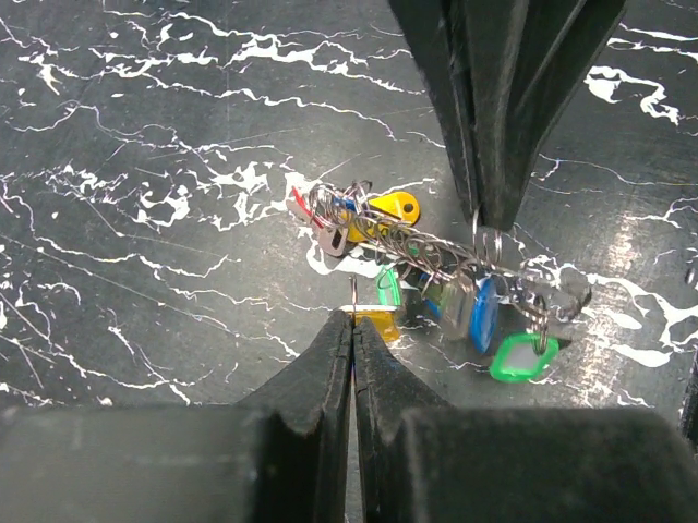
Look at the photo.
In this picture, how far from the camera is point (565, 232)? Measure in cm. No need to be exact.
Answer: ~26 centimeters
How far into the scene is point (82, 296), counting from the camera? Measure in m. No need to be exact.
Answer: ~0.32 meters
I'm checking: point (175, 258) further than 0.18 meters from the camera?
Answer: Yes
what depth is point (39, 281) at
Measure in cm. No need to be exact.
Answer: ~33 centimeters
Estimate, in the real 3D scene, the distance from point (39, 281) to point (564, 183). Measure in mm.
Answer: ~353 millimeters
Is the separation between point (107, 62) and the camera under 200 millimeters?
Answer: No
